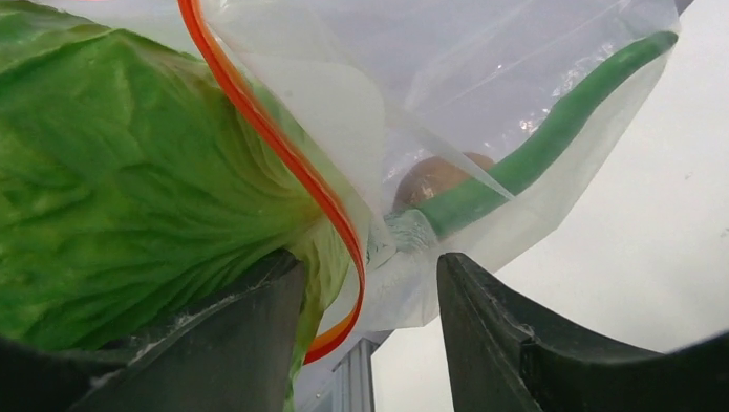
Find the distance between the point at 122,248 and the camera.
Roughly 10.8 centimeters
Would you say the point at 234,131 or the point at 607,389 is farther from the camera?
The point at 234,131
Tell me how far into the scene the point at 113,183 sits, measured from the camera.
Roughly 10.7 centimeters
